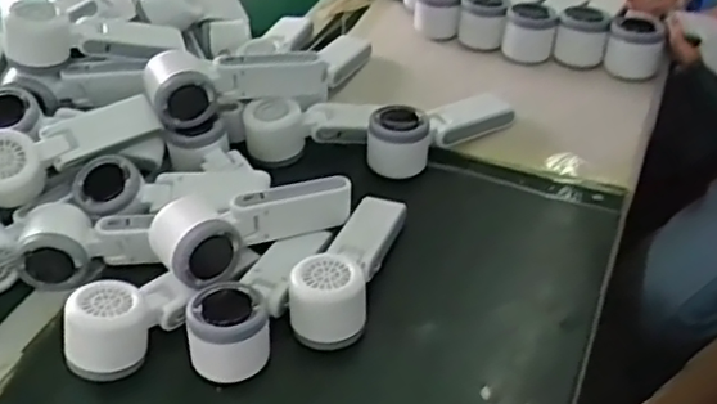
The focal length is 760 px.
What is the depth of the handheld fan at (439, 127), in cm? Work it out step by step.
Opposite edges: (366, 139), (512, 122)
Actual span ≈ 14.4 cm
Span in the image = sqrt((512 - 366)^2 + (139 - 122)^2) = 147 px
Distance from the camera = focal length * actual span / span in the image = 760 * 14.4 / 147 = 74.4 cm
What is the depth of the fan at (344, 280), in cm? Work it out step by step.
Opposite edges: (368, 196), (311, 348)
Actual span ≈ 13.2 cm
Span in the image = sqrt((368 - 311)^2 + (348 - 196)^2) = 162 px
Distance from the camera = focal length * actual span / span in the image = 760 * 13.2 / 162 = 61.9 cm
